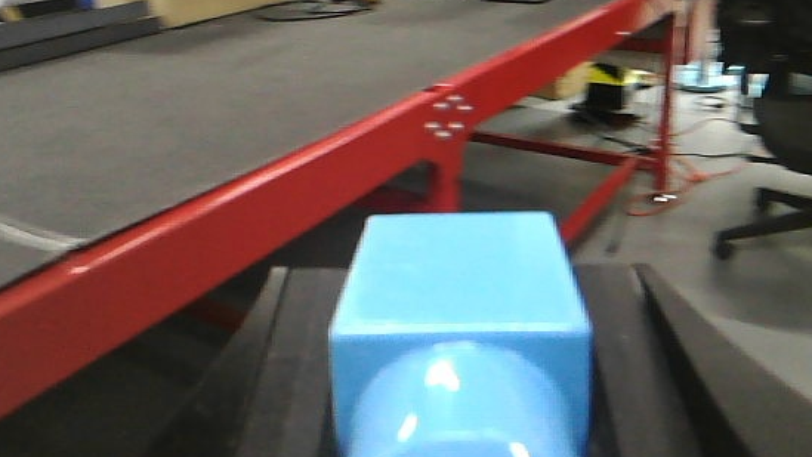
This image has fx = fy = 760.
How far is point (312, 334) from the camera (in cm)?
10.2
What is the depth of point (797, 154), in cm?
177.0
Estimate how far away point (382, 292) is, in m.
0.097
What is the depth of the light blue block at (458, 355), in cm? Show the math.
Physical size ≈ 3.1 cm
Opposite edges: (329, 355), (592, 355)
Apparent size = 592 - 329 = 263 px
Depth = focal length * physical size / apparent size = 760 * 3.1 / 263 = 9.0 cm
